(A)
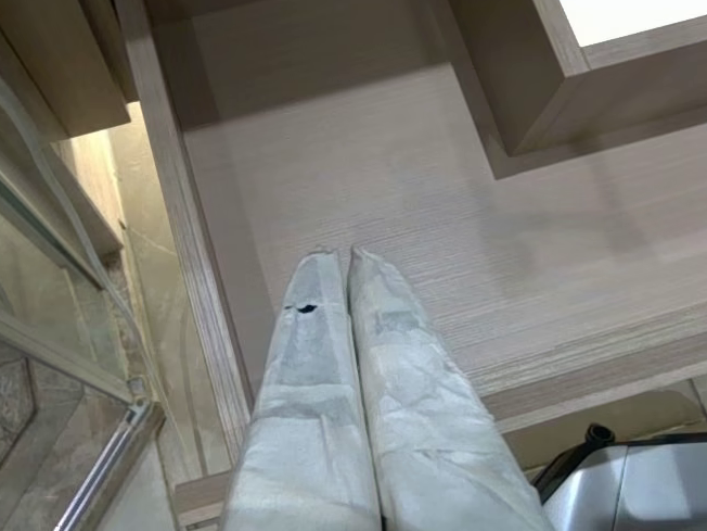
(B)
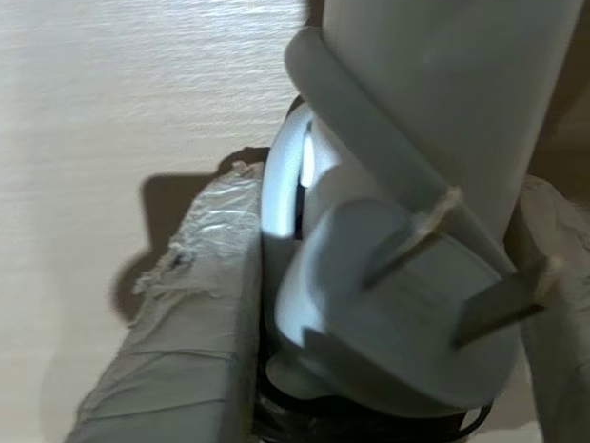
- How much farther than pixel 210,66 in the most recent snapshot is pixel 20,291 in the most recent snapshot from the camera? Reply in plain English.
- Close to 0.9 inches.
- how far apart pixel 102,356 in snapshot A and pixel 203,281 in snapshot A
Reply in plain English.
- Roughly 11.5 inches.
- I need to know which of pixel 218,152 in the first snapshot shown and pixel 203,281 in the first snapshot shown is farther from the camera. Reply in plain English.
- Probably pixel 218,152 in the first snapshot shown.
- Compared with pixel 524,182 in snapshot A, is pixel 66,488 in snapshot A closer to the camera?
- Nope
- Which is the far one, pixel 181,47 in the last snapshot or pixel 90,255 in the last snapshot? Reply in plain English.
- Pixel 90,255 in the last snapshot lies farther out.
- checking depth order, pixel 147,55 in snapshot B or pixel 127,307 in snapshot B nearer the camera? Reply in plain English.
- Pixel 147,55 in snapshot B is the nearer one.
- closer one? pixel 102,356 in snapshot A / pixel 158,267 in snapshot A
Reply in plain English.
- Pixel 102,356 in snapshot A, it seems.
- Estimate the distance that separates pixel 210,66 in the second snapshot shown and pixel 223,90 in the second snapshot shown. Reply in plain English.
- Roughly 0.2 inches in a straight line.
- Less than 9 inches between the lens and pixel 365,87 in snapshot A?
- Nope
